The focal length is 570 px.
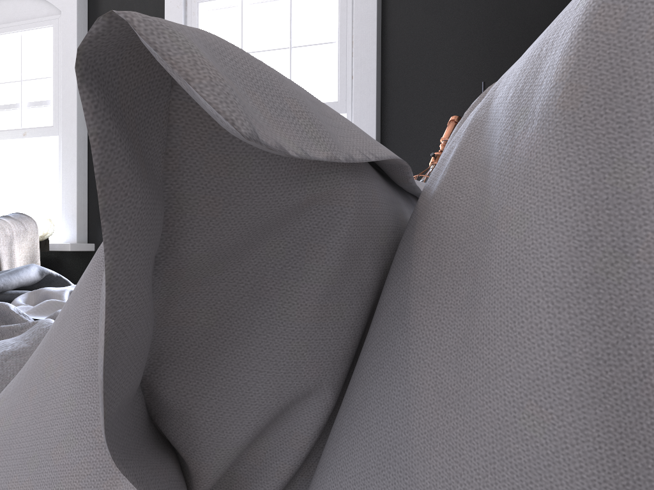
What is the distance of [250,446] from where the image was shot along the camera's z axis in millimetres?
366

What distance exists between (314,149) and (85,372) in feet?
0.88

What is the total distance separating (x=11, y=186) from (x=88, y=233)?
1013 millimetres

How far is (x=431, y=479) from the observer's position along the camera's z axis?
27 cm

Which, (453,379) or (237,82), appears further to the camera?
(453,379)

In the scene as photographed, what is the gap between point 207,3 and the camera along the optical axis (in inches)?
184

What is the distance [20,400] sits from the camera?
0.45m

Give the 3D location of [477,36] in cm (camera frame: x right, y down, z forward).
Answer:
(107, -157, 404)

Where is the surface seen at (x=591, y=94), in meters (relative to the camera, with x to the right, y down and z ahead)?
(0.11, -0.07, 0.24)

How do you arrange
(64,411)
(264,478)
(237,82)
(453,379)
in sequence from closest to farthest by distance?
1. (237,82)
2. (453,379)
3. (264,478)
4. (64,411)

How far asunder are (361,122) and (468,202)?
4.00 metres

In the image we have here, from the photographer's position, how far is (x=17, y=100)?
540 cm

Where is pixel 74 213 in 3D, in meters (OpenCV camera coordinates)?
(-2.28, -0.39, 5.11)

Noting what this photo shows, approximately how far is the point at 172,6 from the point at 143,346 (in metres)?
5.08

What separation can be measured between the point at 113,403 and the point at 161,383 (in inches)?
2.6

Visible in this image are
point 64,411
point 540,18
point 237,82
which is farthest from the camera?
point 540,18

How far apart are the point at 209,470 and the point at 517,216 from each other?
0.75 ft

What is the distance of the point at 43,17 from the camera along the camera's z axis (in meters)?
5.25

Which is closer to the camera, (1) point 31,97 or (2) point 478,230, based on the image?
(2) point 478,230

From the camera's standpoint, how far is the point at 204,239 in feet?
0.95

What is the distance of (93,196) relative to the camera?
5208 millimetres

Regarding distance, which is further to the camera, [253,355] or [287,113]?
[253,355]

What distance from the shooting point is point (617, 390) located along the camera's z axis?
0.71ft
